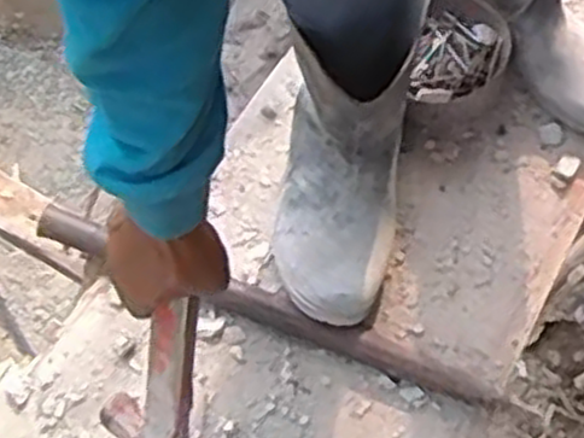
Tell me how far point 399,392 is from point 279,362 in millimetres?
110

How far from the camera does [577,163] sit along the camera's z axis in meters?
0.90

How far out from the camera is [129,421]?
0.68 m

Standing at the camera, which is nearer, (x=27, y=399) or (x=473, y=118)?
(x=27, y=399)

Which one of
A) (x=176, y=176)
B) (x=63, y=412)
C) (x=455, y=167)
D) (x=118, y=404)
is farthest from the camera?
(x=455, y=167)

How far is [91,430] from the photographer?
2.560ft

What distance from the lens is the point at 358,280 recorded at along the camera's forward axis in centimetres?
79.9

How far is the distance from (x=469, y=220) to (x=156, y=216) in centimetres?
46.2

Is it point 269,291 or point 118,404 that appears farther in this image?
point 269,291

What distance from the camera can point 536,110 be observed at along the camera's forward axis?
3.022ft

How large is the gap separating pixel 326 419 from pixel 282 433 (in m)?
0.04

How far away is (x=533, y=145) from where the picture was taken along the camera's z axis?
91.9 cm

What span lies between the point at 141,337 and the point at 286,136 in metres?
0.25

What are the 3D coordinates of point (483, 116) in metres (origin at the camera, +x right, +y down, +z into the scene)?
(0.195, -0.105, 0.918)

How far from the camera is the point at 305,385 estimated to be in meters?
0.81

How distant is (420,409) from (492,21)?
0.40 m

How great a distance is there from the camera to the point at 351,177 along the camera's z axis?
0.81 m

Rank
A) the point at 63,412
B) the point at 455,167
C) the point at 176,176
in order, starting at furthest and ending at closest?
the point at 455,167
the point at 63,412
the point at 176,176

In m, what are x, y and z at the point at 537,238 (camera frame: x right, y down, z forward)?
(0.240, 0.019, 0.887)

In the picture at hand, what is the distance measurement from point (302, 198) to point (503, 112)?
0.24 meters

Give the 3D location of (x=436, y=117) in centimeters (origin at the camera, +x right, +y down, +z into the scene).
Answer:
(14.6, -10.3, 91.2)

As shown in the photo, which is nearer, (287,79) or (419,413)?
(419,413)

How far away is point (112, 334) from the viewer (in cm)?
81.3
